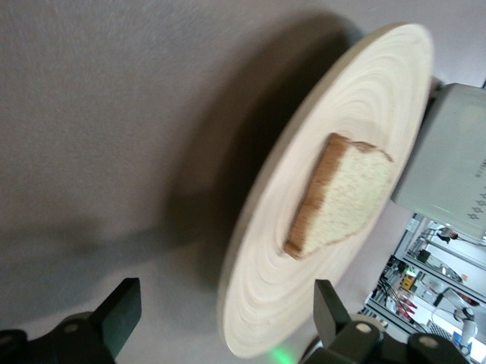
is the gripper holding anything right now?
No, nothing between the fingers
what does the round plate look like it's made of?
It looks like light-coloured wood with visible grain rings.
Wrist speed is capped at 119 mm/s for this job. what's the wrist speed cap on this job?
The wrist speed is capped at 119 mm/s.
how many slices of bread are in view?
Just one
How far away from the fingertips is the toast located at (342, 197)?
The fingertips are 16.0 centimeters from the toast located at (342, 197).
